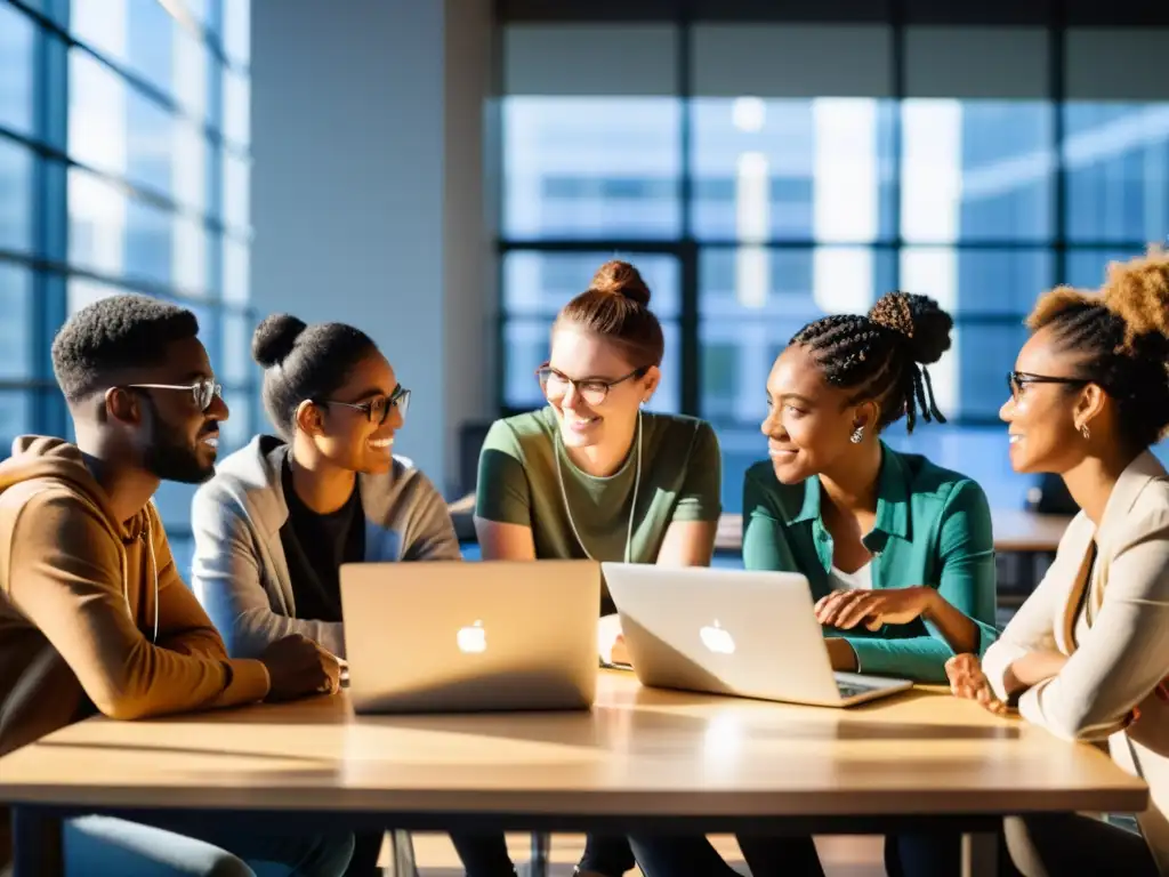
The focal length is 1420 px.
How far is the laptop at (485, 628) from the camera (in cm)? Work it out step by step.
Edges: (344, 638), (596, 636)
Actual size ~ 32.5 cm
Apparent size = sqrt((596 - 344)**2 + (638 - 636)**2) = 252 px
Distance from the camera = focal length * actual size / apparent size = 1420 * 32.5 / 252 = 183.1 cm
